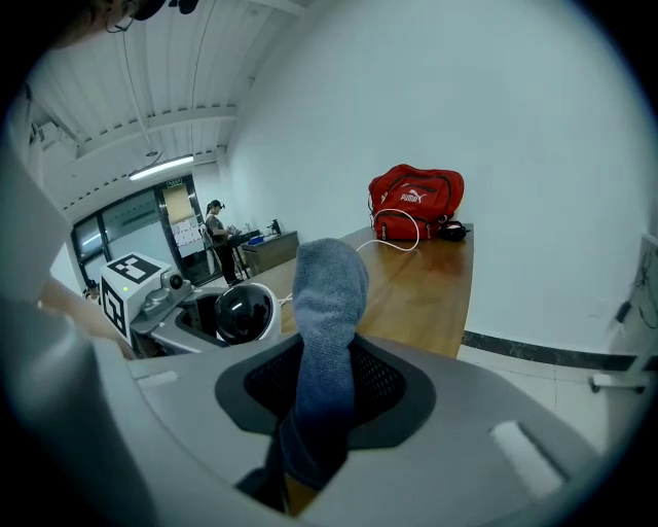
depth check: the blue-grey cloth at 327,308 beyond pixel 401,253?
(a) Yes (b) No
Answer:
(b)
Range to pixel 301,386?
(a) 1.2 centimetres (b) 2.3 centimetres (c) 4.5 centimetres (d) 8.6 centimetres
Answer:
(d)
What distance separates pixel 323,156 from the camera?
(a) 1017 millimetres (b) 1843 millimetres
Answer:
(a)
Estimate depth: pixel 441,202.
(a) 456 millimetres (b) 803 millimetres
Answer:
(a)
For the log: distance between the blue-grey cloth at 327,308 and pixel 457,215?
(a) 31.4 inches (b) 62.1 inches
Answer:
(a)
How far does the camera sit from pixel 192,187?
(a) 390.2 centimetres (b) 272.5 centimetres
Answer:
(b)
